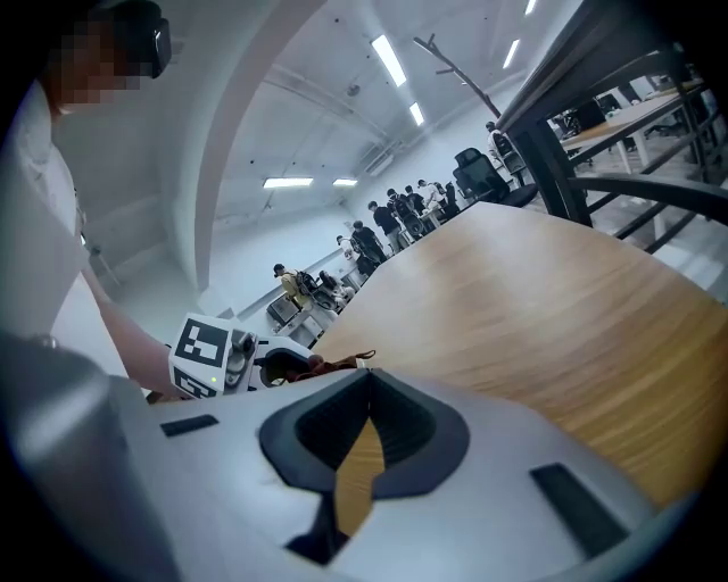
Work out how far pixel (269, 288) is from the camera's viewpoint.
Approximately 3.03 meters

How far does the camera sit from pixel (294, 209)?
Approximately 4.11 meters

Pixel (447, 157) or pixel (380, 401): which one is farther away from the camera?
Pixel (447, 157)

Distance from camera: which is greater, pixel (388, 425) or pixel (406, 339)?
Pixel (406, 339)

